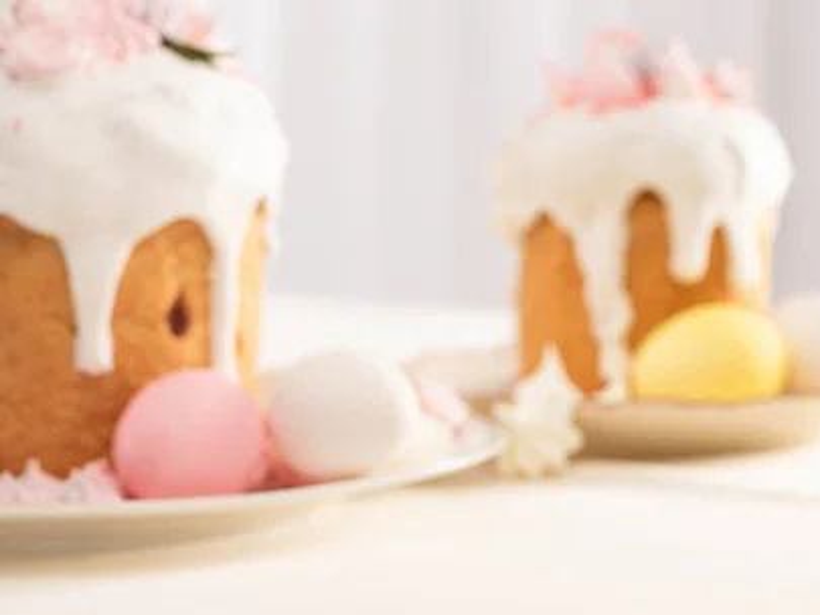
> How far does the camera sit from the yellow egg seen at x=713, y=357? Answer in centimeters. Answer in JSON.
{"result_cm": 97.3}
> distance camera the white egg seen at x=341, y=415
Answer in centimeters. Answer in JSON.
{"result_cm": 83.1}
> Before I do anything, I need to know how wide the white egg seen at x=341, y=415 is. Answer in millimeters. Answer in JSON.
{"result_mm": 47}
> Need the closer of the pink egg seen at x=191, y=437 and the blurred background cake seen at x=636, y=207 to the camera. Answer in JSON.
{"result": "pink egg"}
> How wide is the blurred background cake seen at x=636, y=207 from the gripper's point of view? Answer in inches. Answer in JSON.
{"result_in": 4.5}
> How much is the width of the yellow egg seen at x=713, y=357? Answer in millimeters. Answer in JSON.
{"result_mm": 36}
